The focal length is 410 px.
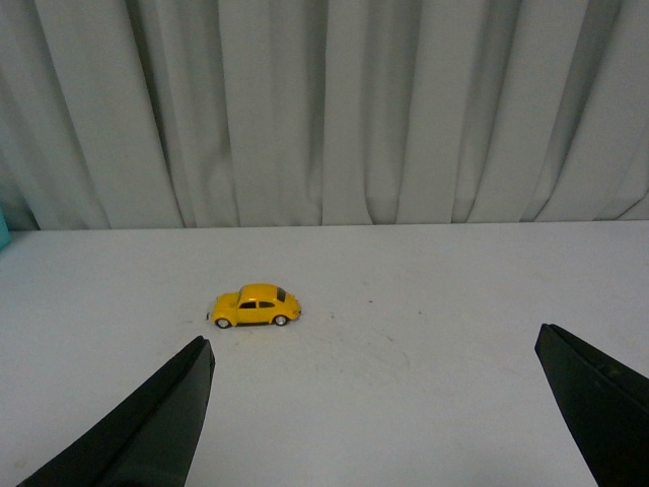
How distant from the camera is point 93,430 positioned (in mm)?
67

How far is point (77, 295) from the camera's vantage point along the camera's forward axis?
1.818 ft

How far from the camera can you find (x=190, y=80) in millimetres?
547

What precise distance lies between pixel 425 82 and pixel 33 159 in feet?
1.916

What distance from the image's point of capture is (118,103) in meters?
0.552

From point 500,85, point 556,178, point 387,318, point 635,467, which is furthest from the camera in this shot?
point 556,178

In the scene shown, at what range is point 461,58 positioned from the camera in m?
0.527

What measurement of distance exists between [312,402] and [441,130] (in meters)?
0.412

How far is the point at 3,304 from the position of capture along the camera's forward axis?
0.539 metres

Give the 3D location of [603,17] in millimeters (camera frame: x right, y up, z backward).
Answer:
(355, 294, -510)

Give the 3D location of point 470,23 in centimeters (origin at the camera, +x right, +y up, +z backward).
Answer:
(18.3, 28.3, -50.4)

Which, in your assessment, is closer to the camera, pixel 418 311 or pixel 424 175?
pixel 418 311

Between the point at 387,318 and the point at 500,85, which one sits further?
the point at 500,85

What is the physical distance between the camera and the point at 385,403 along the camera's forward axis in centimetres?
39.0

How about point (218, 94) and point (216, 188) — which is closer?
point (218, 94)

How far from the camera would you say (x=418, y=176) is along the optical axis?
620mm

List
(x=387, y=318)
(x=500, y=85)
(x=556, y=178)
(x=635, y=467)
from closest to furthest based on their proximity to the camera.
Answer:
(x=635, y=467) < (x=387, y=318) < (x=500, y=85) < (x=556, y=178)

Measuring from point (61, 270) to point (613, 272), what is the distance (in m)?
0.830

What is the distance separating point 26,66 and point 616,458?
692 mm

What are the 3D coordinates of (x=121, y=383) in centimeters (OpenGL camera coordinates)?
(-21.2, -14.0, -41.8)

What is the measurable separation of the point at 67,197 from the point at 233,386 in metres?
0.450

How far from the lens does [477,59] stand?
0.541 m

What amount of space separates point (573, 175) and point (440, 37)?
0.306 meters
